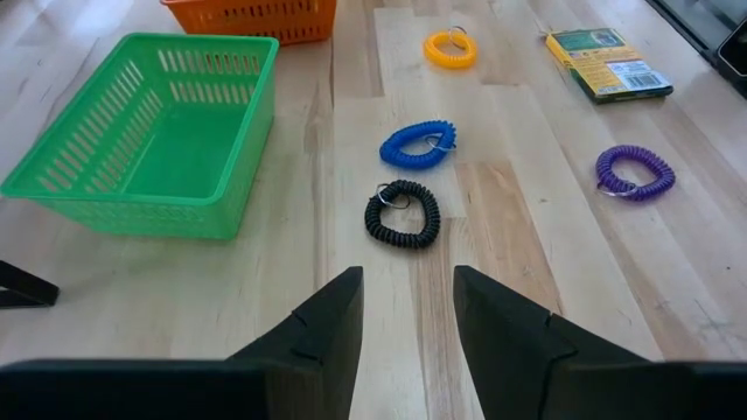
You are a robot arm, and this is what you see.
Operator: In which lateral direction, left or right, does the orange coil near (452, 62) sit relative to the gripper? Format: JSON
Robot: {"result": "right"}
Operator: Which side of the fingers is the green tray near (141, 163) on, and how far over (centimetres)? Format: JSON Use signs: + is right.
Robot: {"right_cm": -18.0}
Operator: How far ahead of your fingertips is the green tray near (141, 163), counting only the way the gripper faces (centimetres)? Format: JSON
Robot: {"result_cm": 16.9}
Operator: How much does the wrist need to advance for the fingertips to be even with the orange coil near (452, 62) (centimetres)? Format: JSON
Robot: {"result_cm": 27.7}
